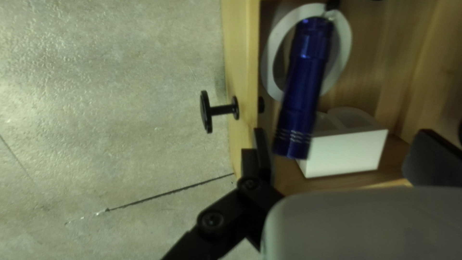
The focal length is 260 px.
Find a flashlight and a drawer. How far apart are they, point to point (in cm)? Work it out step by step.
Flashlight: pixel (305, 87), depth ≈ 15.6 cm
Drawer: pixel (242, 53), depth ≈ 14.2 cm
Offset in the image plane ≈ 4.3 cm
Depth offset = 15.6 - 14.2 = 1.4 cm
Total distance = √(offset in the image plane² + depth offset²) = √(4.3² + 1.4²) = 4.5 cm
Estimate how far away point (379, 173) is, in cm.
22.0
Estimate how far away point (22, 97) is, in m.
0.180
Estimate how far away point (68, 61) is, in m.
0.176
